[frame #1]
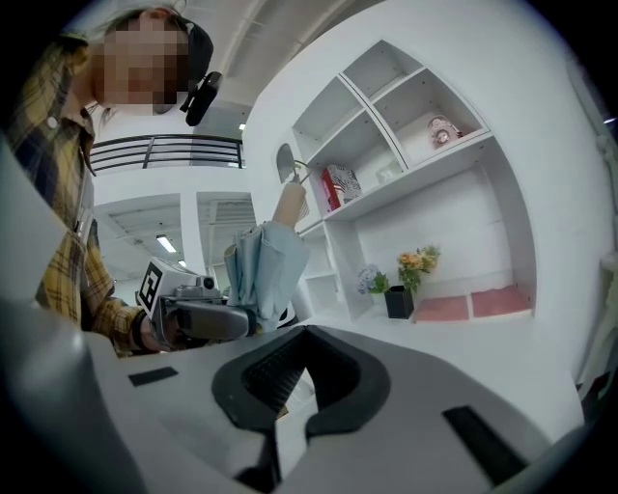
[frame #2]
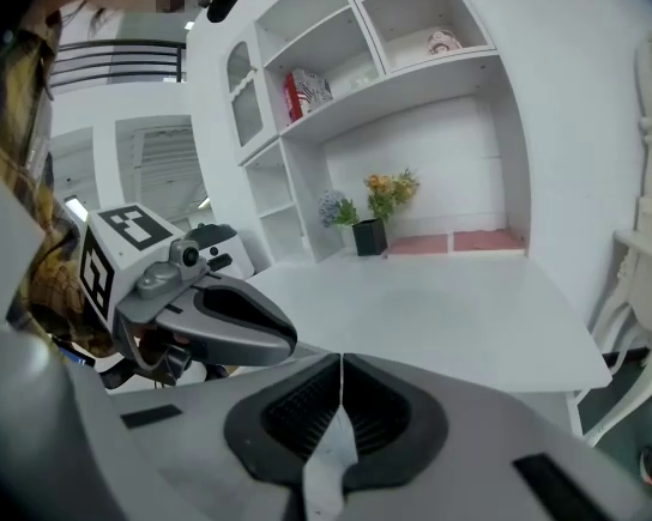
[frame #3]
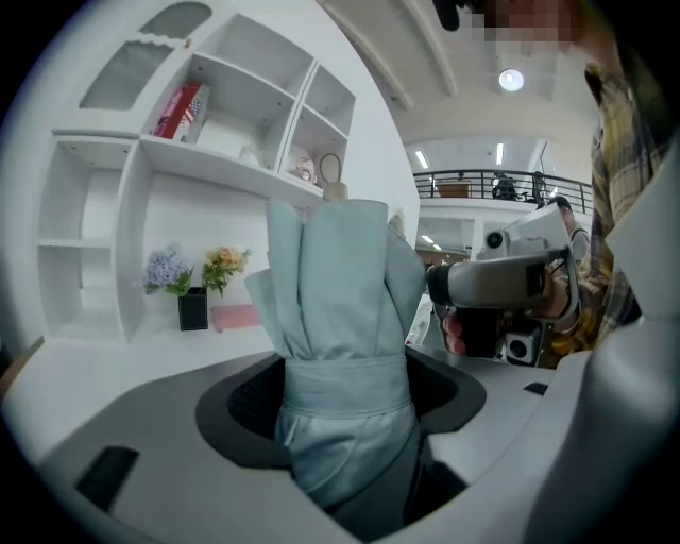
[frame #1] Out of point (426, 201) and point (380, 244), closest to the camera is point (426, 201).
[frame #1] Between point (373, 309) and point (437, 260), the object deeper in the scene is point (373, 309).
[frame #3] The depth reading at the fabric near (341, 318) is 8cm.
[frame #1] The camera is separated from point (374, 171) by 65cm.
